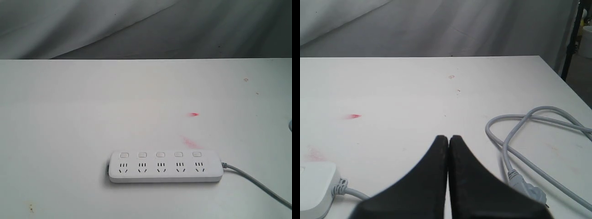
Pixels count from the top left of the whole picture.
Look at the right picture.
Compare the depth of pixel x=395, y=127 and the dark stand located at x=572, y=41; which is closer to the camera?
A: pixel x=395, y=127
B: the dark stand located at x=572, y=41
A
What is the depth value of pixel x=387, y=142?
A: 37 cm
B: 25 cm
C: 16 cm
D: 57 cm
A
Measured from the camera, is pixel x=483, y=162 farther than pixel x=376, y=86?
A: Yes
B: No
B
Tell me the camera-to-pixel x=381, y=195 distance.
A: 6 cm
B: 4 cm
A
